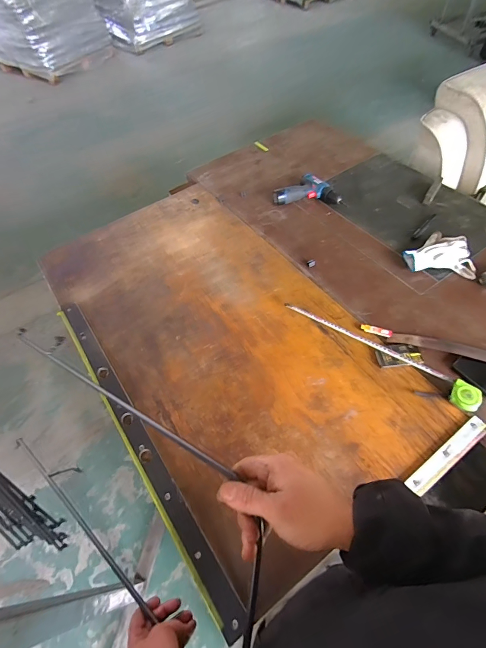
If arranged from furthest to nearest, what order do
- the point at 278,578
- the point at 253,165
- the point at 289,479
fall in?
the point at 253,165 → the point at 278,578 → the point at 289,479

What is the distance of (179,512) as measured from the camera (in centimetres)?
66.7

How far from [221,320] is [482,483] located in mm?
1202

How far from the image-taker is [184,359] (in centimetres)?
87.8

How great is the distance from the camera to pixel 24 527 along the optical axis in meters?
1.07

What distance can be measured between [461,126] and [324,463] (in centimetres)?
138.3

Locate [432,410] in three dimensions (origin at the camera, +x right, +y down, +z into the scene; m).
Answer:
(0.418, 0.191, 0.752)

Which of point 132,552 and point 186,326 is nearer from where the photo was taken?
point 186,326

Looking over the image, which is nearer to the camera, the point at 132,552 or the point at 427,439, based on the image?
the point at 427,439

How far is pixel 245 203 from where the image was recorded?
1.22m

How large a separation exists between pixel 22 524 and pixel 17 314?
1378 millimetres

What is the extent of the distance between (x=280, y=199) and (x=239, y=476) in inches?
39.27

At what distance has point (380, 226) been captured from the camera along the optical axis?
1.21 metres

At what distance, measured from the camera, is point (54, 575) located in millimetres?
1250

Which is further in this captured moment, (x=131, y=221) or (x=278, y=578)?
(x=131, y=221)

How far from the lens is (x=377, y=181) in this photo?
1.26m

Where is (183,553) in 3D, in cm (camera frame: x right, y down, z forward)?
(-11.0, 42.2, 62.8)

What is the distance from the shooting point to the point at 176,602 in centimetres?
57.7

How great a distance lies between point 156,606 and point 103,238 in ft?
3.31

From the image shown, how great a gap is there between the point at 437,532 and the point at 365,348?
549 millimetres

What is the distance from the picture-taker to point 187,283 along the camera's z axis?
1015 mm

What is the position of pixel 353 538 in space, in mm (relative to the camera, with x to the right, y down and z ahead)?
(109, 212, 338)

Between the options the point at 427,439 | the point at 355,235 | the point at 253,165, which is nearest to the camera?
the point at 427,439
